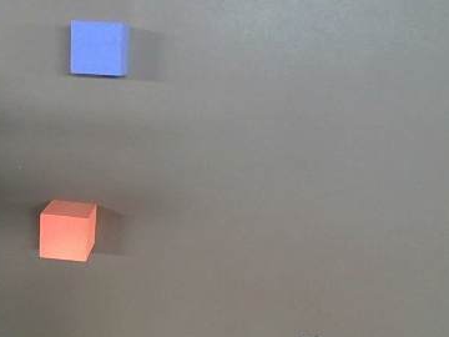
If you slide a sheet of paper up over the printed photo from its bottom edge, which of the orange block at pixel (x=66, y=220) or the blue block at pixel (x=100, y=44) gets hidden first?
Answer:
The orange block.
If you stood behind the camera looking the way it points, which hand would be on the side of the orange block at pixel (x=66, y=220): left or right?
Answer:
Left.
